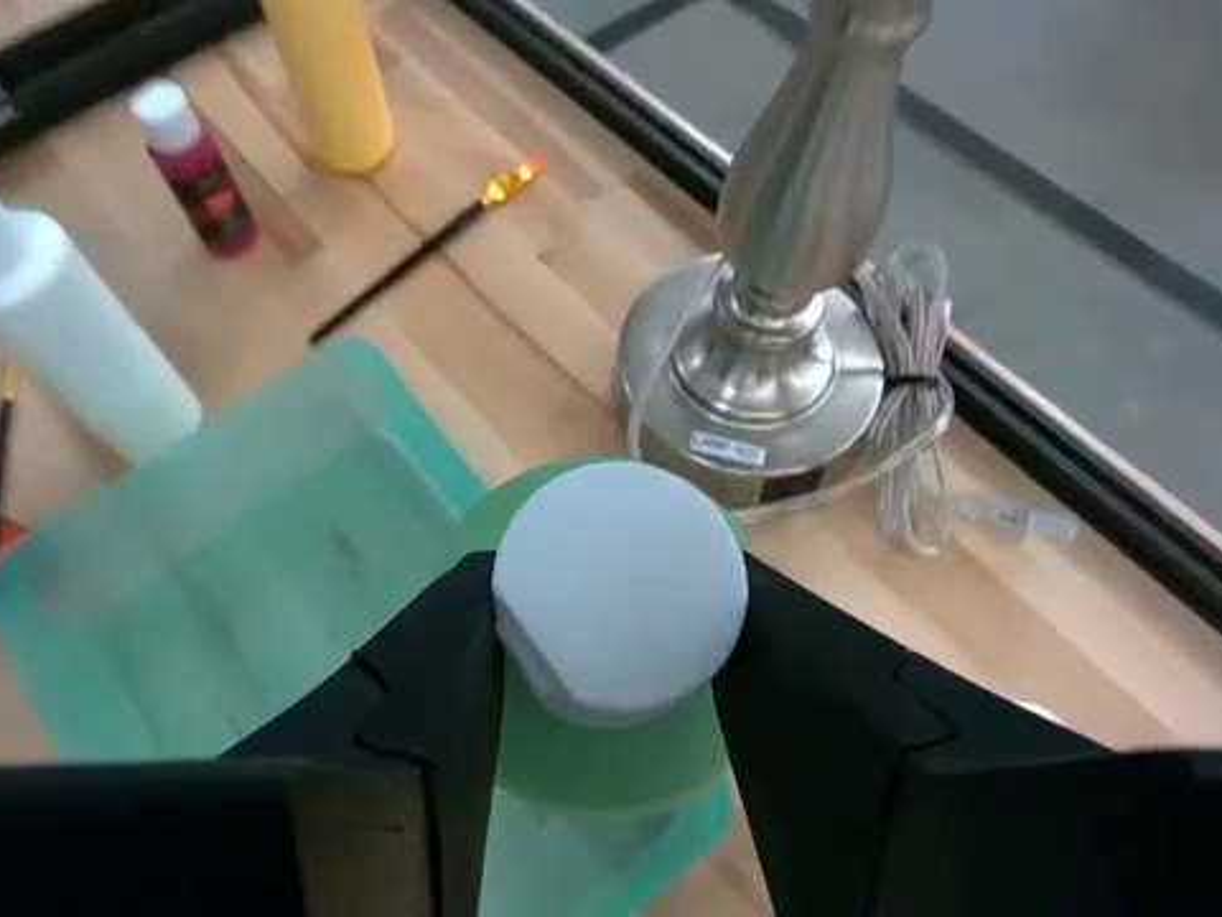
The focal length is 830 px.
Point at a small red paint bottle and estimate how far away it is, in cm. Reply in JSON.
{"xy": [182, 149], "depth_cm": 41.3}
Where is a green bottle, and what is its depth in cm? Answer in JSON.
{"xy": [640, 767], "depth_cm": 10.5}
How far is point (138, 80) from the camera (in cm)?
55.1
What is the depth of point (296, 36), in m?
0.424
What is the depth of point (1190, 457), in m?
1.323
